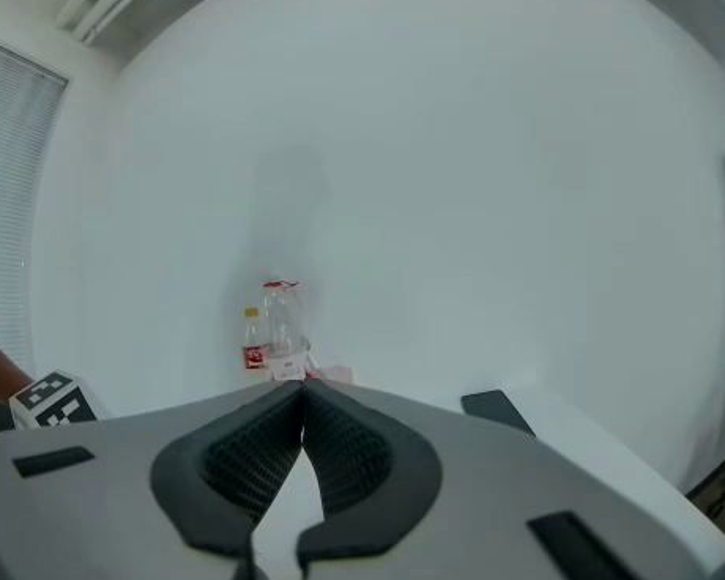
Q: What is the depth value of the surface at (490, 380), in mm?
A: 428mm
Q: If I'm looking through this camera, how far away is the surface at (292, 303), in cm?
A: 45cm
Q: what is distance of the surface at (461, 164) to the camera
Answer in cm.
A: 41cm
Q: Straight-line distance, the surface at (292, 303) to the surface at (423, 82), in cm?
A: 55cm
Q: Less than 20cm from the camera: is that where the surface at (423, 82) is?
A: no
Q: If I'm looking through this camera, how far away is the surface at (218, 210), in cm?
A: 48cm
